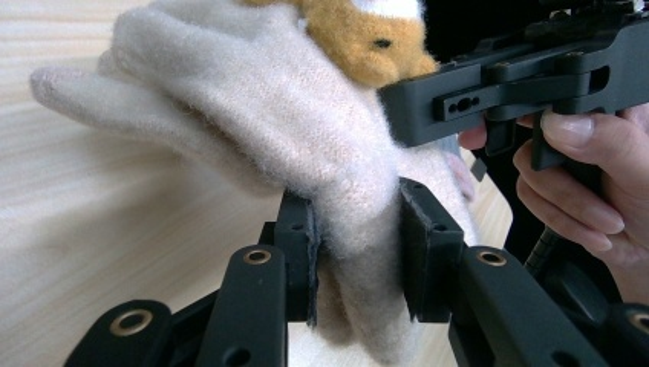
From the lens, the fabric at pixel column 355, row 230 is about 0.087 m away.
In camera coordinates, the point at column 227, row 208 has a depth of 0.214 m.
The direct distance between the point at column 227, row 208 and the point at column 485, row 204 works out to 0.347 m.
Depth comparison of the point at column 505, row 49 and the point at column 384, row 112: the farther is the point at column 505, row 49.
